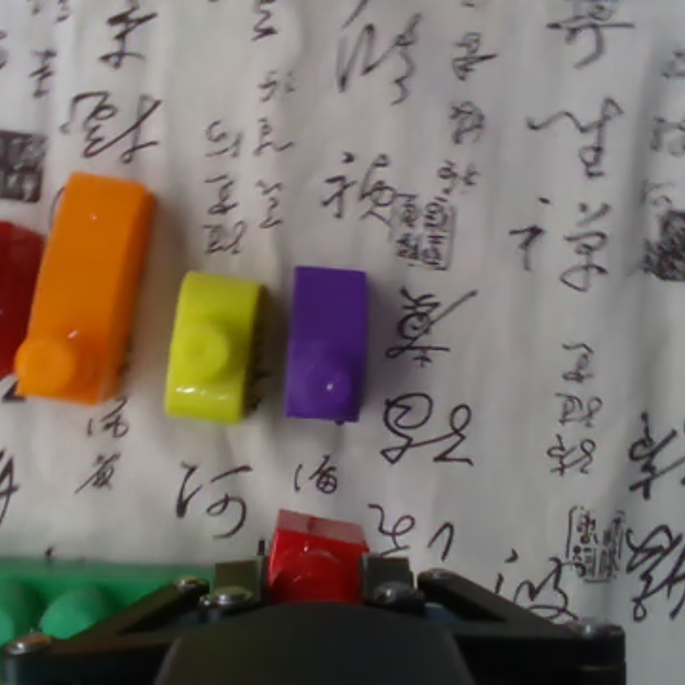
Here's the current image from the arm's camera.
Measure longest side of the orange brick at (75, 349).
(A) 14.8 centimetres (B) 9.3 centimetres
B
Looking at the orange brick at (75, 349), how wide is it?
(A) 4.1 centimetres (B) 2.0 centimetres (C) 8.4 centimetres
A
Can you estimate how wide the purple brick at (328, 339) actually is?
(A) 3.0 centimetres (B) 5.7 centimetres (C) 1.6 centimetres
A
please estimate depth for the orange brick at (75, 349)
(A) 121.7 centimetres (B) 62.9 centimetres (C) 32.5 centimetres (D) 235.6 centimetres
C
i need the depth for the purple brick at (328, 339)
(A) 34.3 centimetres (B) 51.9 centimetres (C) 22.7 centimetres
A
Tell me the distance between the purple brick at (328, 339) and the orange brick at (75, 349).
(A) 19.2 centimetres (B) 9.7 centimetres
B
